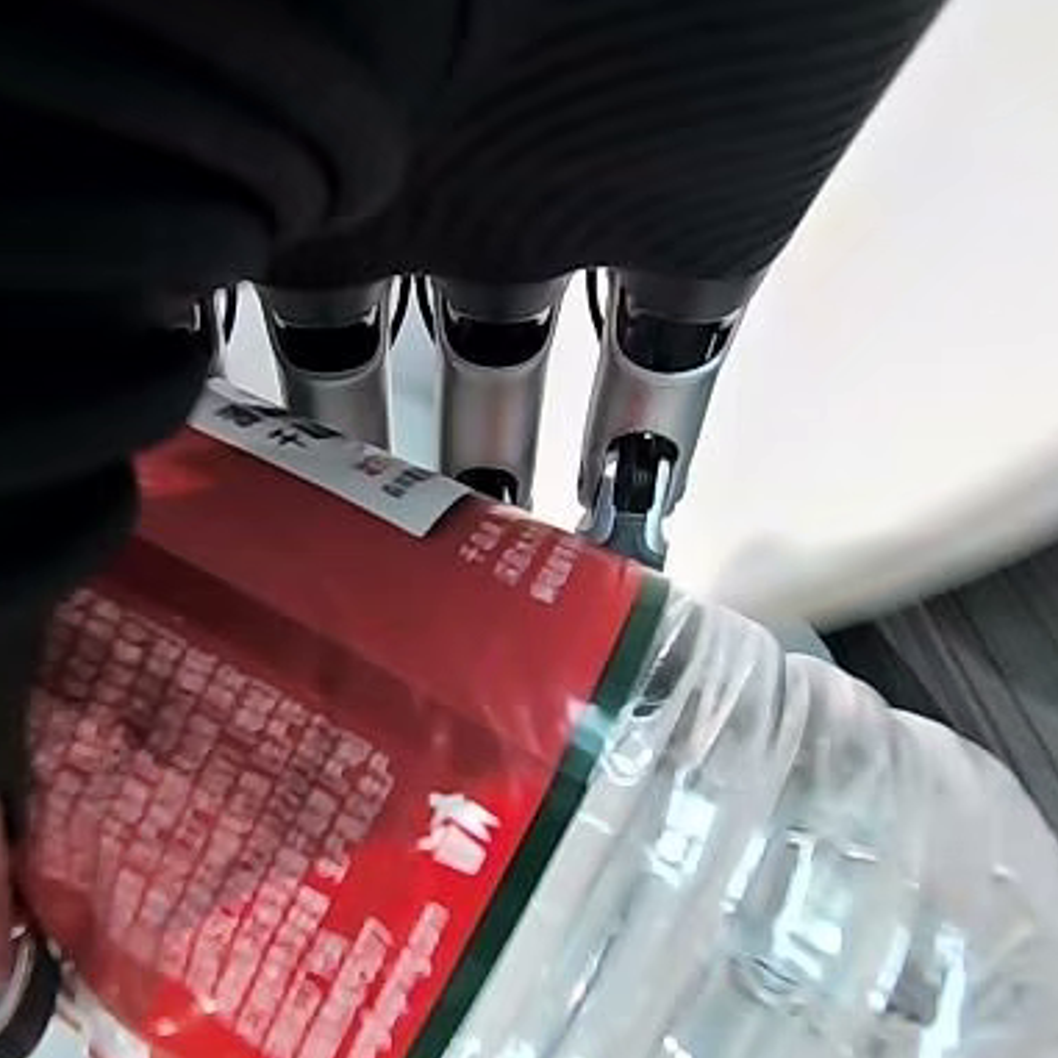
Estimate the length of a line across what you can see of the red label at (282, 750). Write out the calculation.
True size ≈ 5.5 cm
Edge pixels: (147, 1043), (388, 522)
Apparent size = √((388 - 147)² + (1043 - 522)²) = 574 px
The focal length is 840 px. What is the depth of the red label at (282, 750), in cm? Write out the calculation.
Depth = focal length · true size / apparent size = 840 · 5.5 / 574 = 8.0 cm
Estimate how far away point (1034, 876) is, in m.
0.08
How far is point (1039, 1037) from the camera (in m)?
0.07
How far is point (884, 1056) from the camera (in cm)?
7.2
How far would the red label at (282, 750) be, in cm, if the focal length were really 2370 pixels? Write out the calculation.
Depth = focal length · true size / apparent size = 2370 · 5.5 / 574 = 22.7 cm
